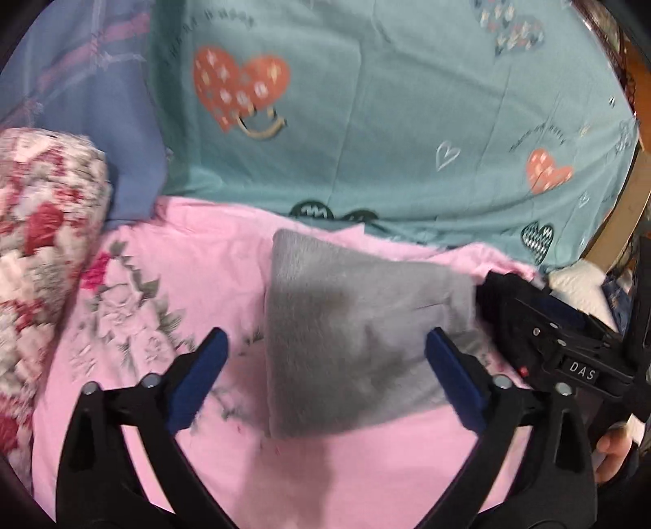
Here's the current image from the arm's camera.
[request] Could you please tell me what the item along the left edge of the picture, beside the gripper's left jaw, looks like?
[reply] Red and white floral fabric item
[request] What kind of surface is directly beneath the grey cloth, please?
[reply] Pink floral fabric
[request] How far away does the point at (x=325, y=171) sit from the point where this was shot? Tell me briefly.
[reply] The z-distance from the camera to the point at (x=325, y=171) is 0.380 m.
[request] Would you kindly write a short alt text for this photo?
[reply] A two-jawed gripper reaches toward a folded grey cloth lying on pink fabric.
